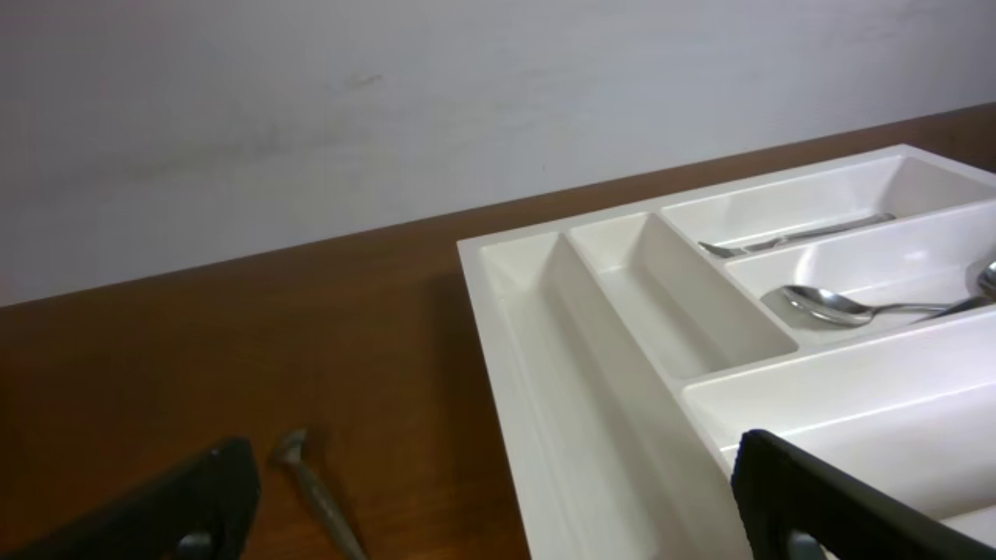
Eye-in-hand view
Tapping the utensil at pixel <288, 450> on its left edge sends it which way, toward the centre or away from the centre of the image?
toward the centre

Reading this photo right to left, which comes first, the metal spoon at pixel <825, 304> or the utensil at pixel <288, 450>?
the metal spoon

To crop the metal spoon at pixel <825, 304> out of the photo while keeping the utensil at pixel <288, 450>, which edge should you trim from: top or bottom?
top

